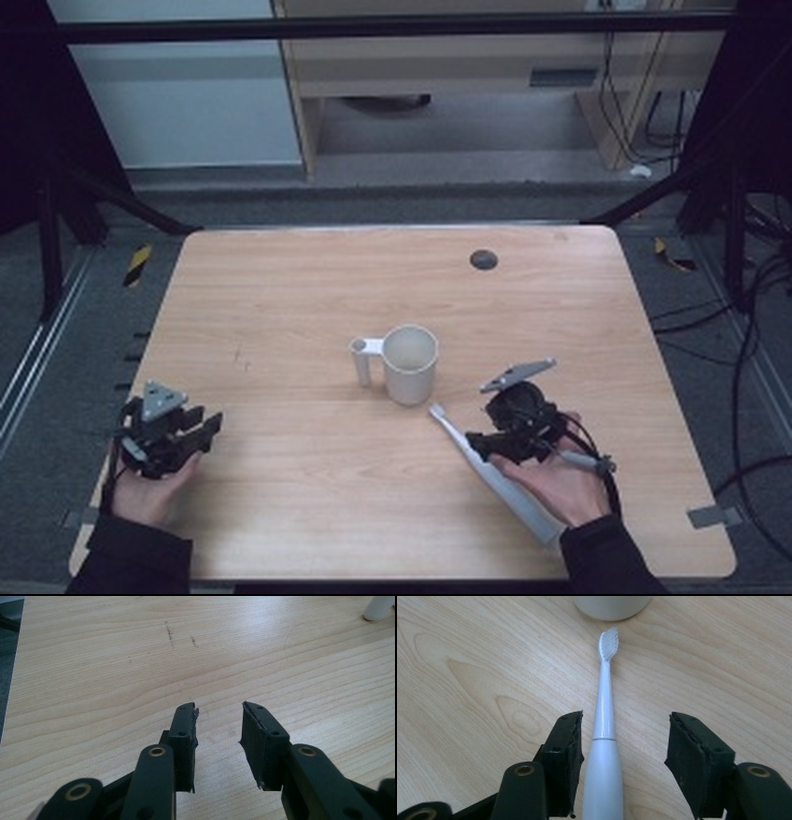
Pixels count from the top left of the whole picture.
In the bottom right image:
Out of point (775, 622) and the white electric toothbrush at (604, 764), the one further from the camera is point (775, 622).
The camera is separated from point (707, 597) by 8 in.
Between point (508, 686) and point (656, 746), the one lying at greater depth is point (508, 686).
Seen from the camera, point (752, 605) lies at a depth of 7 in.
